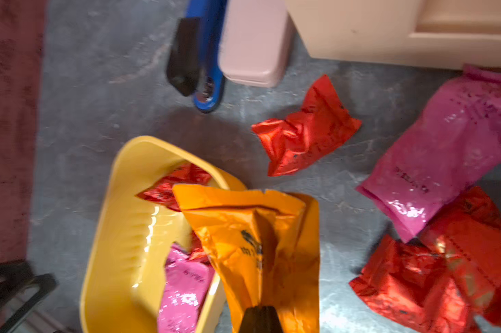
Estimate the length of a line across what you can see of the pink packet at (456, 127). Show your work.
Actual span: about 6.4 cm
Edge pixels: (430, 99), (492, 167)
Apparent span = sqrt((492 - 430)^2 + (167 - 99)^2) = 92 px
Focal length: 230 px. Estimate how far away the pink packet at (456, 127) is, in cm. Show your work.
Distance = focal length * actual span / apparent span = 230 * 6.4 / 92 = 16.0 cm
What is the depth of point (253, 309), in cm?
8.4
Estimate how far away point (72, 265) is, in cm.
40.0
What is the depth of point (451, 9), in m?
0.148
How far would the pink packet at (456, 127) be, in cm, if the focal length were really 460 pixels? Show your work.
Distance = focal length * actual span / apparent span = 460 * 6.4 / 92 = 32.0 cm
